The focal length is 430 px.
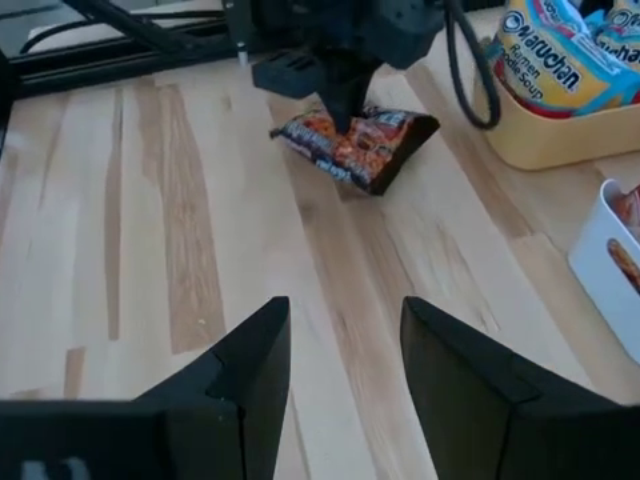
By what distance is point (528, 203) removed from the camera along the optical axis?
1.412 feet

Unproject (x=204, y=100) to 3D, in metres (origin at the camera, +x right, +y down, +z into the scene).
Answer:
(-0.146, -0.176, 0.541)

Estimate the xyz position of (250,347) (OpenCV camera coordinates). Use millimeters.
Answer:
(-12, 19, 75)

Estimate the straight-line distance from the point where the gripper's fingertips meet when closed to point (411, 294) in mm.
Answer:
280

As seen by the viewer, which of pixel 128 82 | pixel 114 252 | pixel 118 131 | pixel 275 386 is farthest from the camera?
pixel 128 82

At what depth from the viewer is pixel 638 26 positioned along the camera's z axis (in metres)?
0.424

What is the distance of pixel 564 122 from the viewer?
1.260ft

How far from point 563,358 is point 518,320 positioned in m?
0.042

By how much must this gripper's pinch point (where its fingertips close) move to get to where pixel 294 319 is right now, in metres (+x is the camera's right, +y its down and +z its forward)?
(-0.029, 0.048, 0.259)

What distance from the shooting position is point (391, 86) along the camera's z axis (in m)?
0.544

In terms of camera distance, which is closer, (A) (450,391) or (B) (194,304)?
(A) (450,391)

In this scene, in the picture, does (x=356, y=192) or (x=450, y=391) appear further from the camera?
(x=356, y=192)

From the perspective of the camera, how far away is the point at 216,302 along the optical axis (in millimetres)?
379

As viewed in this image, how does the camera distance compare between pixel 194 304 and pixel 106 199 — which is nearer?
pixel 194 304

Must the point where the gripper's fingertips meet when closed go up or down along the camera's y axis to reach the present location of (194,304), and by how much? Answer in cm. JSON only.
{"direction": "down", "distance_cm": 3.8}

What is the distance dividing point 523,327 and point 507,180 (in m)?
0.162

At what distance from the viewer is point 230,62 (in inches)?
23.05

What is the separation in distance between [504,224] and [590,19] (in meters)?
0.228

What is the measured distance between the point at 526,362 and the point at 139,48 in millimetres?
660

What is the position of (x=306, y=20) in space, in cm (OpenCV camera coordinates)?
(-1.2, -18.6, 36.6)

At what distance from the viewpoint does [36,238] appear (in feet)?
1.397

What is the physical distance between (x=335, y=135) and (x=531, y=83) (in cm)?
18.2

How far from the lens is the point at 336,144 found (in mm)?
437

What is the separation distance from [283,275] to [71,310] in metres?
0.193

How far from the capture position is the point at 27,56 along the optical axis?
1.907 ft

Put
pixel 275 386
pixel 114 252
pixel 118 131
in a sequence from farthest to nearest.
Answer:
pixel 118 131 → pixel 114 252 → pixel 275 386

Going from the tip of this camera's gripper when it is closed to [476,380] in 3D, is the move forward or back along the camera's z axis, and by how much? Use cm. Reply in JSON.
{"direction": "back", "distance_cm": 4.2}
